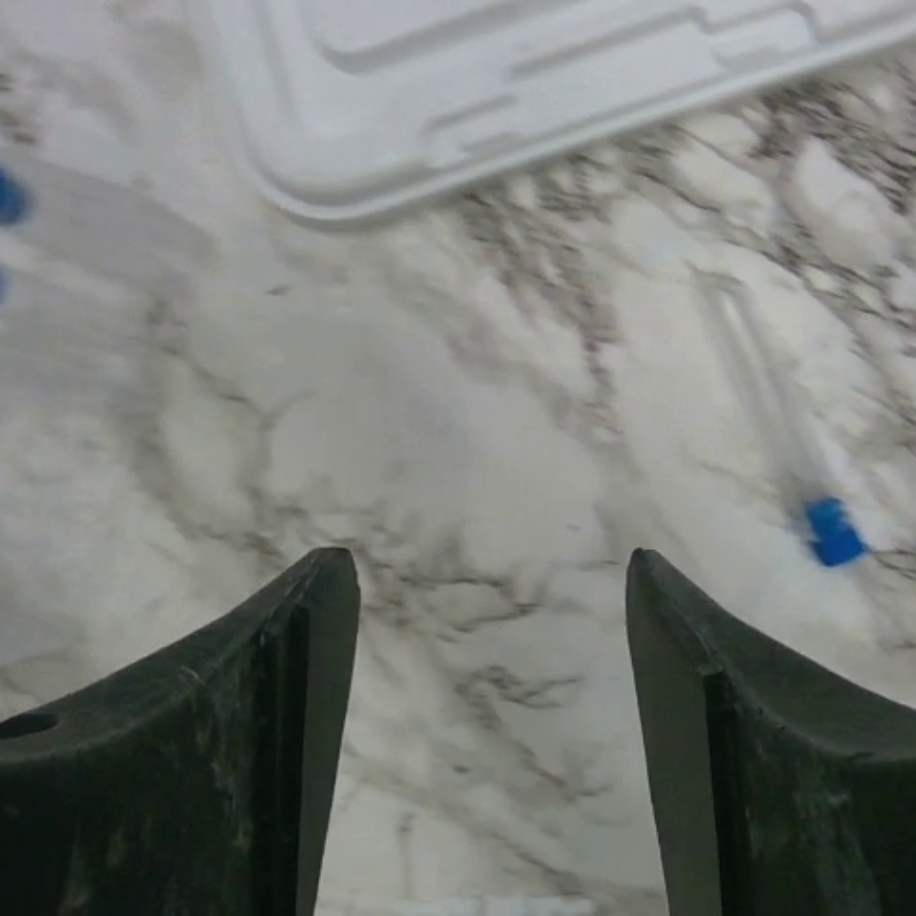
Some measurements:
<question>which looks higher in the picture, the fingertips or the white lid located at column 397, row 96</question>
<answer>the white lid located at column 397, row 96</answer>
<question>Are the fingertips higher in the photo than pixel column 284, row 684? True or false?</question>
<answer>true</answer>
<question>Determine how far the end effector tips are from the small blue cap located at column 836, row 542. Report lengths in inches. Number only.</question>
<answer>4.6</answer>
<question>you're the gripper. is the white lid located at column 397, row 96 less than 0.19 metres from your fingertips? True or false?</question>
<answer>true</answer>
